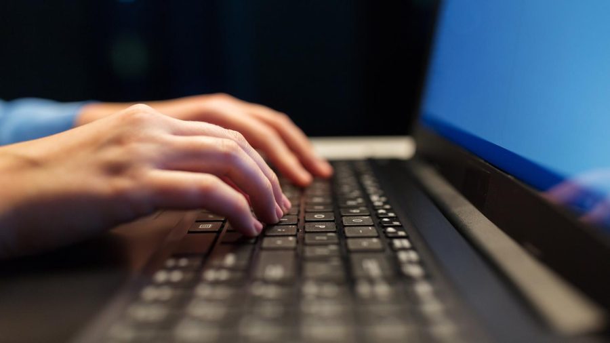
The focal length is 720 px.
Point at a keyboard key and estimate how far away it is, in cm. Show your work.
Location: (371, 266)
Edge pixels: (351, 262), (392, 270)
Apparent span = √((392 − 351)² + (270 − 262)²) = 42 px
Physical span ≈ 1.5 cm
Depth = focal length × physical span / apparent span = 720 × 1.5 / 42 = 25.7 cm
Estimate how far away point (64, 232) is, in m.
0.283
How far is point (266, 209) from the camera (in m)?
0.308
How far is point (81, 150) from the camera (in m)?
0.289
